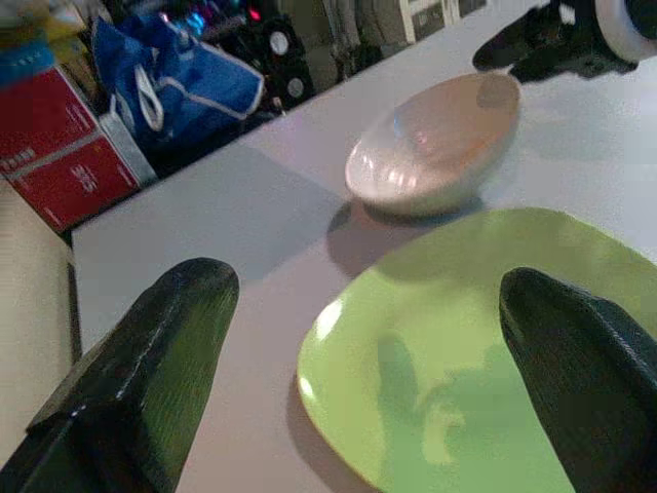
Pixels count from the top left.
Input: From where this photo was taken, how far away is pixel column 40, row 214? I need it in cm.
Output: 66.6
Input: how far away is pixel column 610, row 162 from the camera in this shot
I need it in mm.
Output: 352
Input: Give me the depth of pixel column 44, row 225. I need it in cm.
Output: 66.2
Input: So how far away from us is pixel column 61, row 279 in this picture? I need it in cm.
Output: 56.3
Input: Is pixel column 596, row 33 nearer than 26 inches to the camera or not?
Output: Yes
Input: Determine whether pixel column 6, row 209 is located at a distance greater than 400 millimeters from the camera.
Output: Yes
